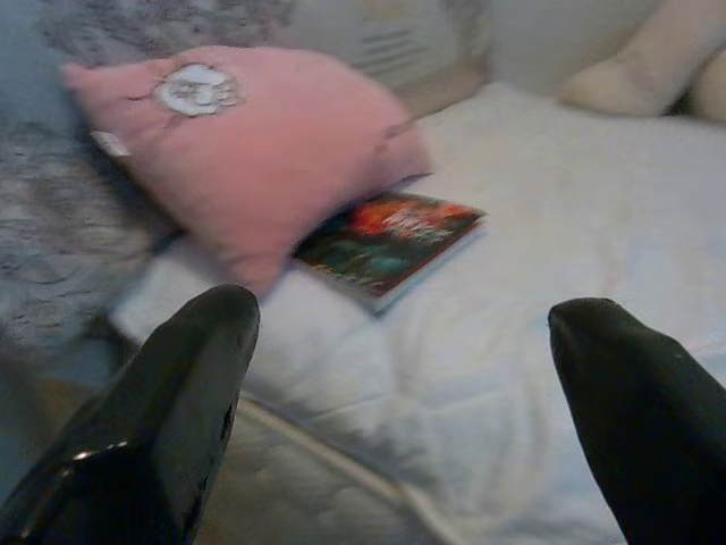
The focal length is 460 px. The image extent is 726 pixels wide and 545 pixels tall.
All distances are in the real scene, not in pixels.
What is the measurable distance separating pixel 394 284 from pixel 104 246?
279 millimetres

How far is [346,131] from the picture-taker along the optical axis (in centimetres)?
51.4

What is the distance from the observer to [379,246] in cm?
46.9

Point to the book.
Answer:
(391, 233)

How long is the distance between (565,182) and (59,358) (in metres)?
0.670

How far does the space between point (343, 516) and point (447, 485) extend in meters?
0.117

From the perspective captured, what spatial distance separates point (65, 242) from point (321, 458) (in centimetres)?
28.9

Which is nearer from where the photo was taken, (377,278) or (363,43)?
(377,278)

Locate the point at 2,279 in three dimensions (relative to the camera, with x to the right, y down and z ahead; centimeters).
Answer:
(-27.9, 0.5, 35.0)

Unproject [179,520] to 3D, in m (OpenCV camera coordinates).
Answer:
(-0.026, 0.035, 0.064)

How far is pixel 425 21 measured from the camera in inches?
38.45

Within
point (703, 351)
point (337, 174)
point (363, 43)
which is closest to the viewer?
point (703, 351)

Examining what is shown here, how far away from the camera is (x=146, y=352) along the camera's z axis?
2.74 inches

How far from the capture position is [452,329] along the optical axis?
0.393 m

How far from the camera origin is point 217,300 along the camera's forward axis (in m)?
0.090

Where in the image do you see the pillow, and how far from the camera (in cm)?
(248,136), 44.0 cm

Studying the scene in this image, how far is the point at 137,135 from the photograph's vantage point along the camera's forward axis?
423 millimetres

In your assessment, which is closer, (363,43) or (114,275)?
(114,275)

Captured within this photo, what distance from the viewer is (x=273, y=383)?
1.290 ft
